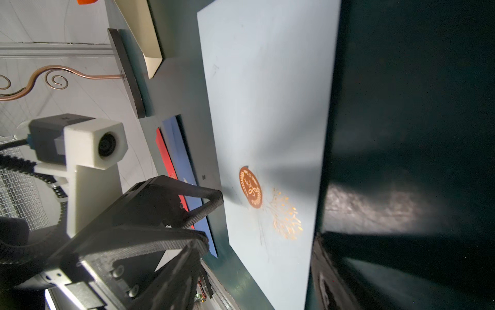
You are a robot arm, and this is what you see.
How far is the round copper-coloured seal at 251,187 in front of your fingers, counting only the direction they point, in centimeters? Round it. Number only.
5

